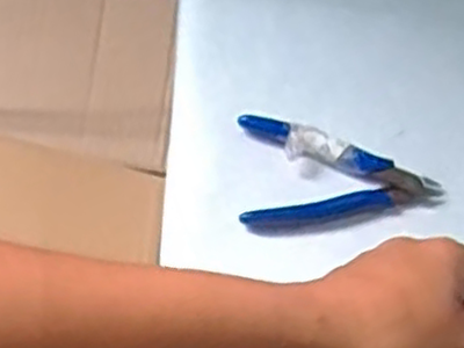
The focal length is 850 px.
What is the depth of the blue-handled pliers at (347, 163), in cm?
50.9
